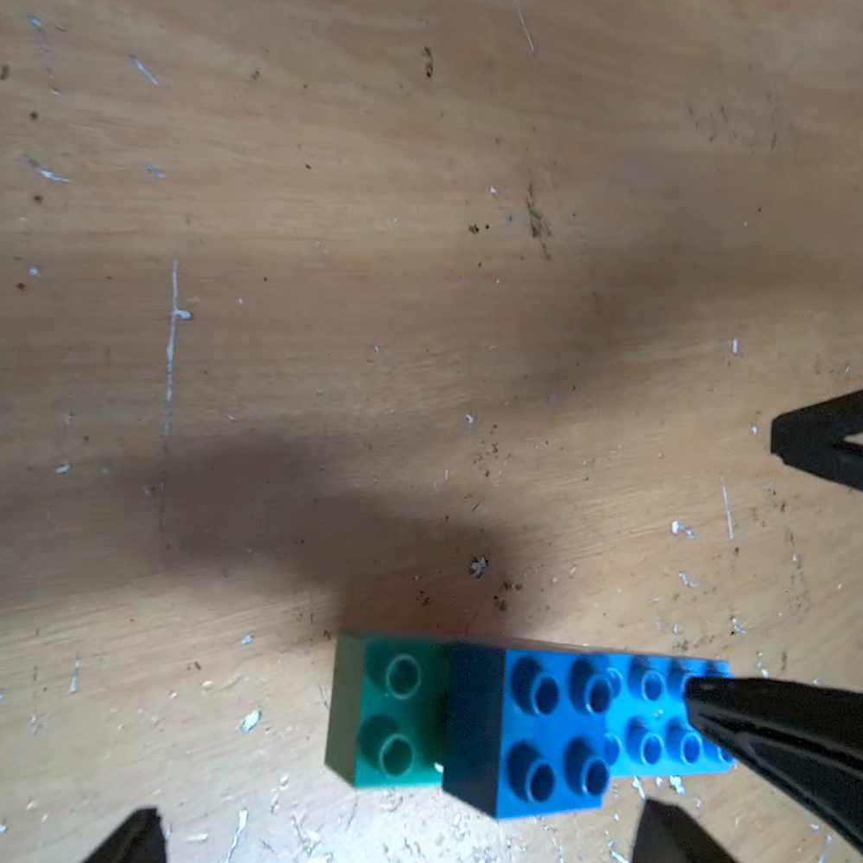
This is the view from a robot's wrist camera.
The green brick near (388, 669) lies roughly 3.9 cm from the fingertips.
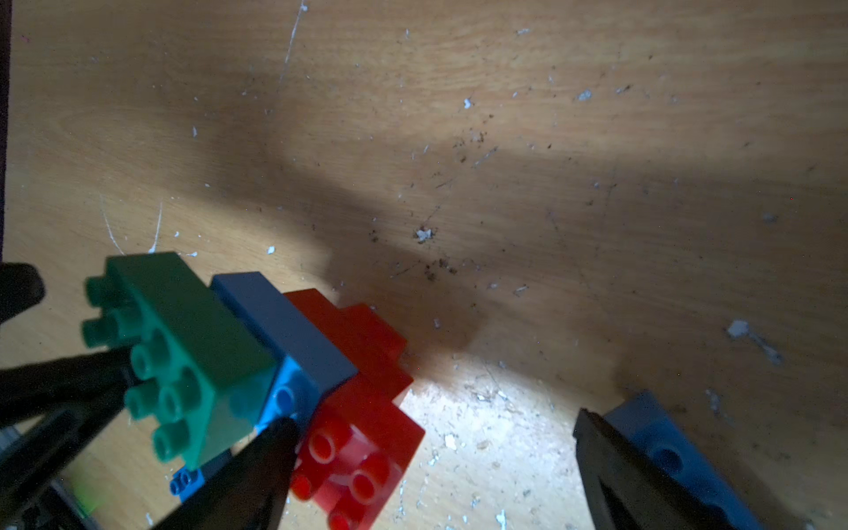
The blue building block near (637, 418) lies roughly 6.5 cm from the fingertips.
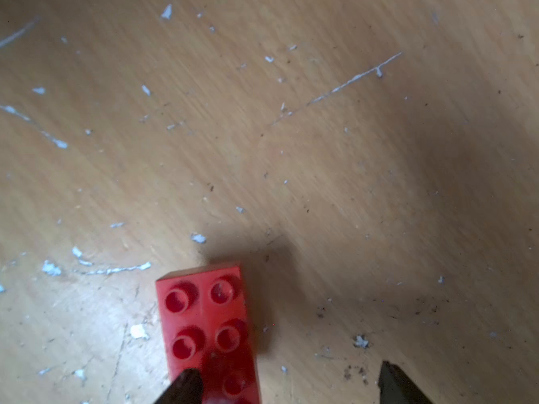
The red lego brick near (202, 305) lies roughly 3.9 cm from the fingertips.
